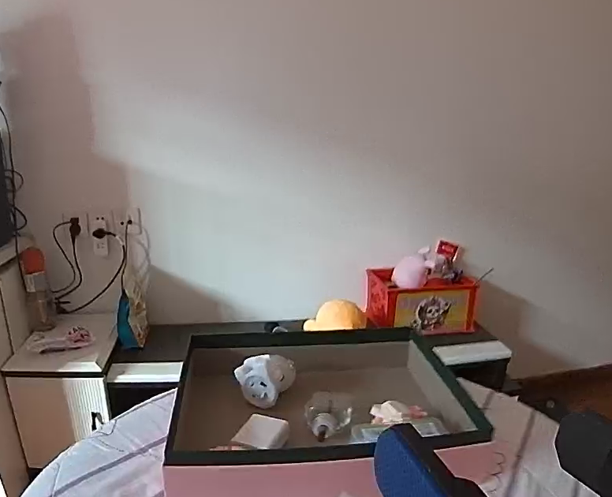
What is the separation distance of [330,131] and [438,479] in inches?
58.21

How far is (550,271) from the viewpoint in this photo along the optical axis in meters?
1.770

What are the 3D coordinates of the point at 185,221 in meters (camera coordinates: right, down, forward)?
(-0.369, -0.086, 1.469)

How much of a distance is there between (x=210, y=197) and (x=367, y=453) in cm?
120.7

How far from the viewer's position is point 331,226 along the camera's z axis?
156.1 cm

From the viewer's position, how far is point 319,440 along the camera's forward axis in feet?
1.417

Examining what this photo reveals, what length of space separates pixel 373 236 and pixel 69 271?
0.993 m

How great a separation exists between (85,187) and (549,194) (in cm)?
165.9

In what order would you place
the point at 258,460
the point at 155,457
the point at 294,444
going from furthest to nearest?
the point at 294,444
the point at 155,457
the point at 258,460

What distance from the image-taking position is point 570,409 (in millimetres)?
1724

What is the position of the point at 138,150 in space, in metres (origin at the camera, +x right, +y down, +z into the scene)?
(-0.498, -0.307, 1.400)

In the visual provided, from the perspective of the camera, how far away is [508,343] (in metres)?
1.790

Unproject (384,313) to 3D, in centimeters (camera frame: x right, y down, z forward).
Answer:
(24.0, 18.9, 144.4)

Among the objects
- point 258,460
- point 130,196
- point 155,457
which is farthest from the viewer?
point 130,196

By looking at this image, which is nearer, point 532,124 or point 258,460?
point 258,460

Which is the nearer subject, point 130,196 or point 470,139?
point 130,196

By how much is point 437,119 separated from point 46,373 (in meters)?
1.429

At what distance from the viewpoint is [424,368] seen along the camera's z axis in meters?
0.543

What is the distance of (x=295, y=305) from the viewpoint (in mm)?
1586

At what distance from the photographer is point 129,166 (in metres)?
1.404

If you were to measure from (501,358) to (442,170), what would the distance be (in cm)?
63.7

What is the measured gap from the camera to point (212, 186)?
1466 millimetres

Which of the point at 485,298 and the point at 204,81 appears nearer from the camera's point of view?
the point at 204,81
